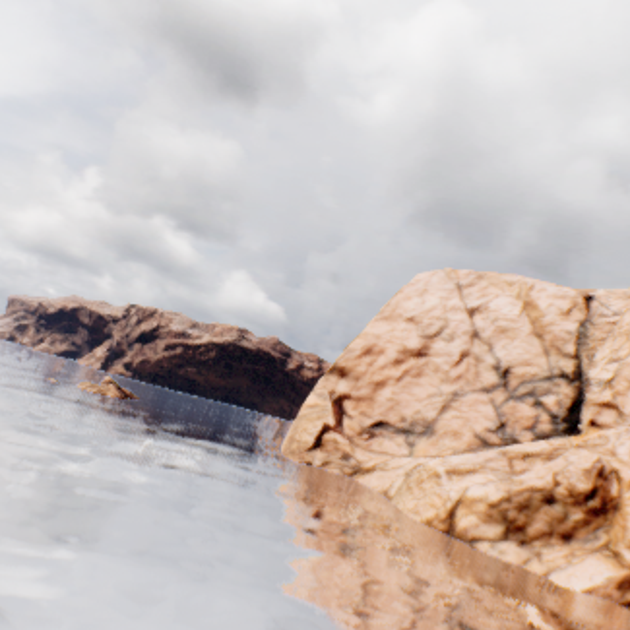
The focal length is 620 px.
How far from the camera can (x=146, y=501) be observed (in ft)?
108

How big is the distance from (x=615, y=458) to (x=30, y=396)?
50594mm

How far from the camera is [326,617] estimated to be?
24.1 m

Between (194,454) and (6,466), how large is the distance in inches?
868

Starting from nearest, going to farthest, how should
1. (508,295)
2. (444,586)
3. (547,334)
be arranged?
(444,586) → (547,334) → (508,295)

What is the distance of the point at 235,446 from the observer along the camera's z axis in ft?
211

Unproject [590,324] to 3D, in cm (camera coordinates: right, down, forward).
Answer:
(2870, 67, 7250)

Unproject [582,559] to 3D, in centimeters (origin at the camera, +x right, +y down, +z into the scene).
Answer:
(1633, 1519, 4404)

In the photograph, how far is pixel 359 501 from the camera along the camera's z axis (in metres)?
52.3

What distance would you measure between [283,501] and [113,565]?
21764 mm

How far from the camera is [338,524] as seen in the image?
41048 mm

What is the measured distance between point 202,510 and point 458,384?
4738 centimetres

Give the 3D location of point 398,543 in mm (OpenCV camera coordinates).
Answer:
(4646, 13774, 40556)

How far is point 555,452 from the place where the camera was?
55.0 meters

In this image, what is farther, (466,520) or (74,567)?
(466,520)

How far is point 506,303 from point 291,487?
42.3 meters

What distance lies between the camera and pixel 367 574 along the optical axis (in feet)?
104

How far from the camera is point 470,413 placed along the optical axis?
73004 millimetres

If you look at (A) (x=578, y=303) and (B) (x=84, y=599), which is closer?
(B) (x=84, y=599)

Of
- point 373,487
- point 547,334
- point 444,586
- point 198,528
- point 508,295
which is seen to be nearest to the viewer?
point 198,528

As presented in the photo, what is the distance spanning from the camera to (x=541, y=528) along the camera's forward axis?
46.6 metres

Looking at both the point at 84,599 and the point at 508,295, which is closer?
the point at 84,599

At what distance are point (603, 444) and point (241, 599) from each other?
36898 millimetres
